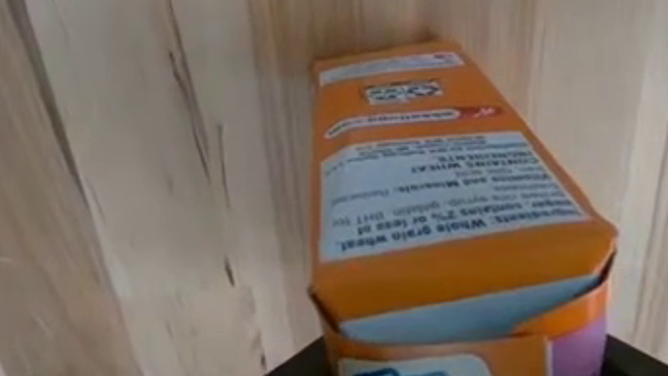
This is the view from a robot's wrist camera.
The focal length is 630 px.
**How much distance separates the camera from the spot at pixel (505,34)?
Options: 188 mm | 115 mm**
188 mm

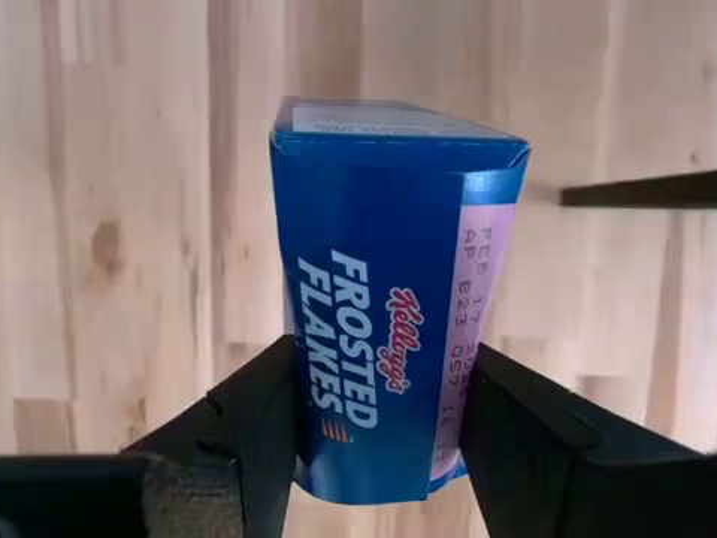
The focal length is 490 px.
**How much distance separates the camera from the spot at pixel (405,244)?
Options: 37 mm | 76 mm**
76 mm

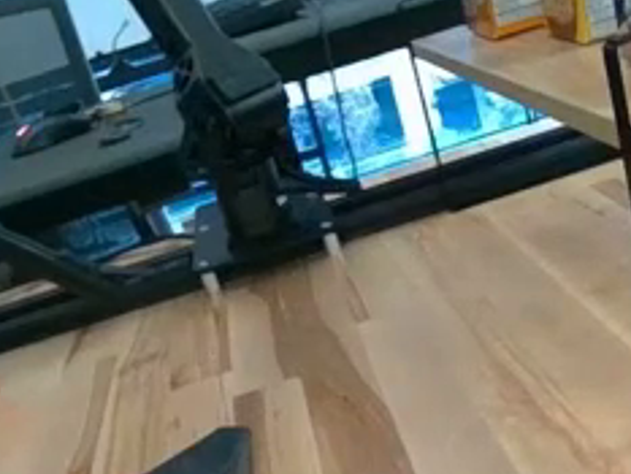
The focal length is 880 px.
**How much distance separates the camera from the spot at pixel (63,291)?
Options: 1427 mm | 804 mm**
804 mm

